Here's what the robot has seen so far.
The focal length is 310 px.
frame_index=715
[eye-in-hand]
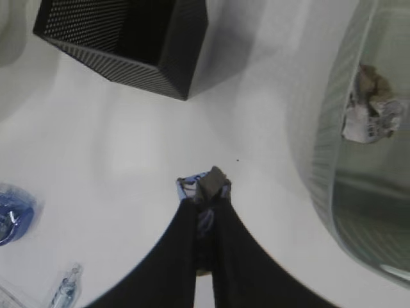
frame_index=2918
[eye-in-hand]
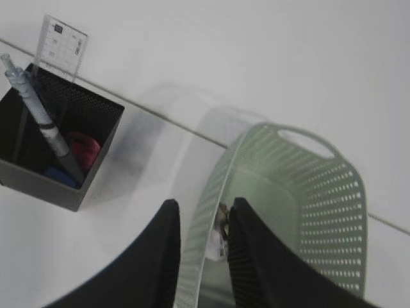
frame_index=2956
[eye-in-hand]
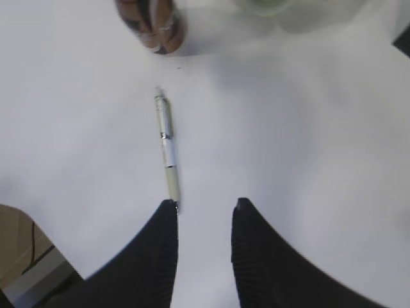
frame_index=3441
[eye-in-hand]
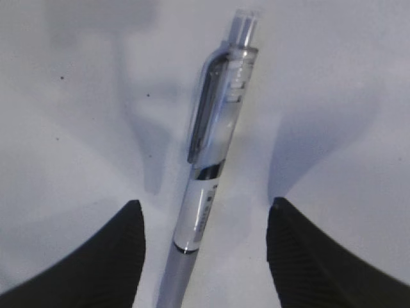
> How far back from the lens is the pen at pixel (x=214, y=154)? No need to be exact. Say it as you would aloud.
Twelve centimetres
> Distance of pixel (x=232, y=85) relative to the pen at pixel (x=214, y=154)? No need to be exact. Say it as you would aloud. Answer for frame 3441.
Three centimetres
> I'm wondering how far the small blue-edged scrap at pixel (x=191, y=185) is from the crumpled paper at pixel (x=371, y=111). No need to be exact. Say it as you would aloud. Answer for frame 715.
Seventeen centimetres
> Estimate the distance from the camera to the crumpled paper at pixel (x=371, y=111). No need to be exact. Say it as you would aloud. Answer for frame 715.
Twenty-four centimetres
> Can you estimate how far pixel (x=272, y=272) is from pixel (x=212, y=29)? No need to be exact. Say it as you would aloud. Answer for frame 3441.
Nine centimetres
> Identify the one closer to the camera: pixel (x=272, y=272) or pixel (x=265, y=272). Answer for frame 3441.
Pixel (x=272, y=272)
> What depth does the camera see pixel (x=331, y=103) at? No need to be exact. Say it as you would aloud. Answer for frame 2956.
Thirty-five centimetres
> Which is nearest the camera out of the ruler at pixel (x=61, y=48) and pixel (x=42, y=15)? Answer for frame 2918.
The ruler at pixel (x=61, y=48)
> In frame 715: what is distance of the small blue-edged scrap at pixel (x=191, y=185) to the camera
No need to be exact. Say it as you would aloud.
Thirteen centimetres
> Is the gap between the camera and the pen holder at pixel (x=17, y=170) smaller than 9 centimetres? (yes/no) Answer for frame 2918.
No
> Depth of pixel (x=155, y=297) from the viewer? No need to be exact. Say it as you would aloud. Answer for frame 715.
Six centimetres
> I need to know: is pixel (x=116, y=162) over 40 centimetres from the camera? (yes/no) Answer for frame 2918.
No
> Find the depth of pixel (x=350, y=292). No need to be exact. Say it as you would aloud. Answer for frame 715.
Twenty-five centimetres
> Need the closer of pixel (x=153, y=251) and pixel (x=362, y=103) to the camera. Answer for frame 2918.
Pixel (x=153, y=251)
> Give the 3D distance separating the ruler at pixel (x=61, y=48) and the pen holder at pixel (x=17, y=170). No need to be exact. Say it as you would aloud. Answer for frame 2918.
Nine centimetres
